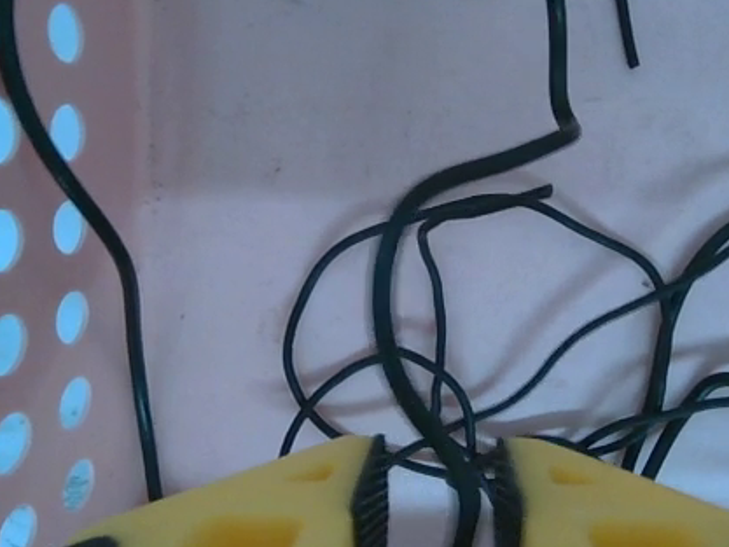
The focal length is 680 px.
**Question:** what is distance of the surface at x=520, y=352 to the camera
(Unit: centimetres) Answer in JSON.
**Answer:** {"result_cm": 12.6}

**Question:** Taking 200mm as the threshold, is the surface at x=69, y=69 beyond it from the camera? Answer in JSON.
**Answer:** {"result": false}

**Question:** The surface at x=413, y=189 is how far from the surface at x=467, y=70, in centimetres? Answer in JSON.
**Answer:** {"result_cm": 2.3}

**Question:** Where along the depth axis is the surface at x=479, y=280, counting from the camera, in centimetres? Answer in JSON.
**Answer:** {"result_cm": 12.5}

